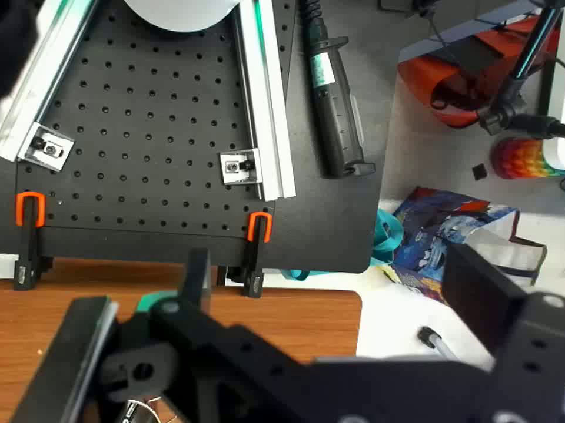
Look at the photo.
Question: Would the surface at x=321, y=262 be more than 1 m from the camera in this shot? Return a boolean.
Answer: False

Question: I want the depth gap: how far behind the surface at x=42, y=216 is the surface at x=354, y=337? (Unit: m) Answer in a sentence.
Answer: The depth gap between the surface at x=42, y=216 and the farther surface at x=354, y=337 is 0.136 m.

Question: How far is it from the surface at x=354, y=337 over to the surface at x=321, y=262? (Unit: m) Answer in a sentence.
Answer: The actual distance between the surface at x=354, y=337 and the surface at x=321, y=262 is close to 0.113 m.

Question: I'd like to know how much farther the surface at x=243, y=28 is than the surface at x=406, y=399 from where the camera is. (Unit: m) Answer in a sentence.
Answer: Taking the surface at x=406, y=399 as the reference, the surface at x=243, y=28 is farther away by 0.418 m.

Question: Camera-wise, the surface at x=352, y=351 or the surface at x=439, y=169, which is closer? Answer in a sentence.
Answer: Looking at the surface at x=352, y=351 and the surface at x=439, y=169, what sits nearer the lens is the surface at x=352, y=351.

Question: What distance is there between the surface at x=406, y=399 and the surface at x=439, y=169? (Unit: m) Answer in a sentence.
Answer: As the crow flies, the surface at x=406, y=399 to the surface at x=439, y=169 is 1.717 m.

